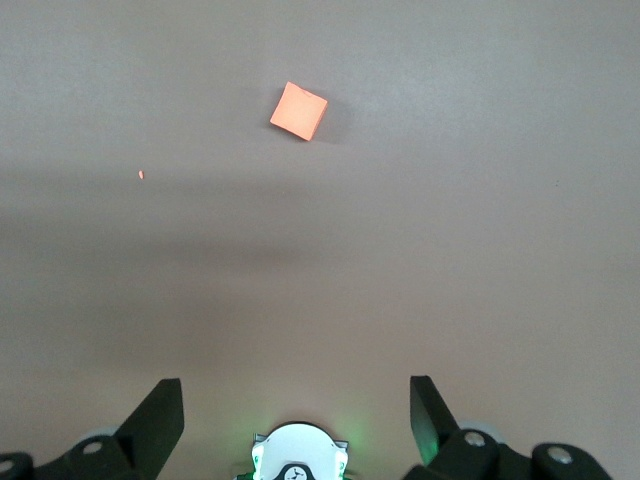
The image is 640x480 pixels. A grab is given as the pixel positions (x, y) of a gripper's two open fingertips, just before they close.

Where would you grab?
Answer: [[275, 99], [326, 125]]

